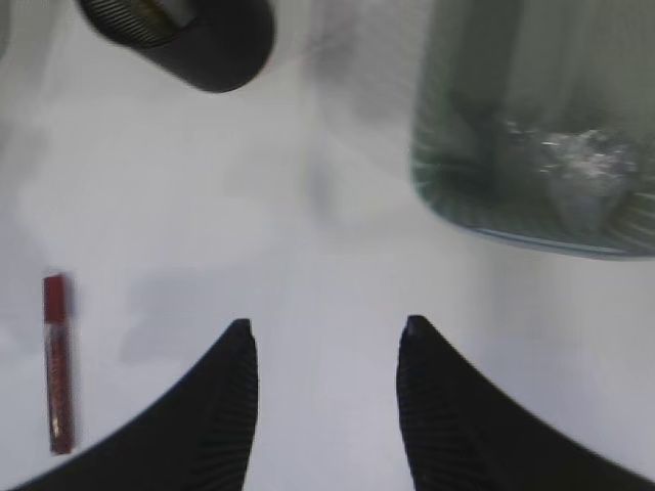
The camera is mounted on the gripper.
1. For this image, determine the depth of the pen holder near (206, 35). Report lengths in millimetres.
Approximately 269 mm.
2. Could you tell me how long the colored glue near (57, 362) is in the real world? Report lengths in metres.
Approximately 0.132 m.
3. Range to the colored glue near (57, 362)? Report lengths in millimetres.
Approximately 370 mm.
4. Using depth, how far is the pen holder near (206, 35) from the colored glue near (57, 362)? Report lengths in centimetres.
Approximately 26.1 cm.
